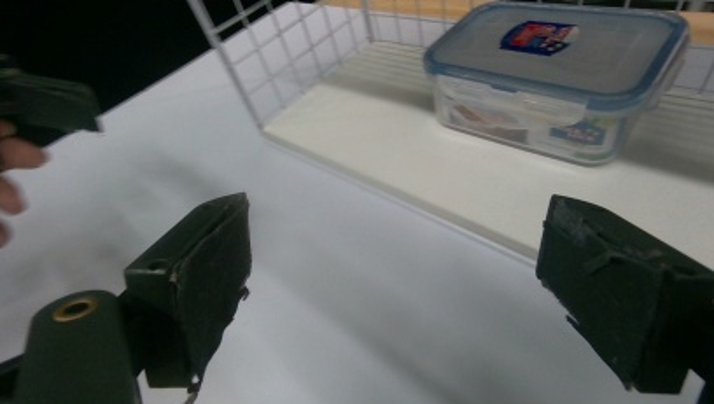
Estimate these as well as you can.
depth to point [522, 184] (cm)	21.7
farther item, point [305, 146] vs point [538, 56]	point [305, 146]
3D distance between point [513, 319] and point [219, 352] (cm)	15.3
distance between point [139, 104] and point [305, 146] (cm)	27.5
camera depth of point [139, 104] (cm)	44.2
measured depth of point [601, 32] (cm)	20.8
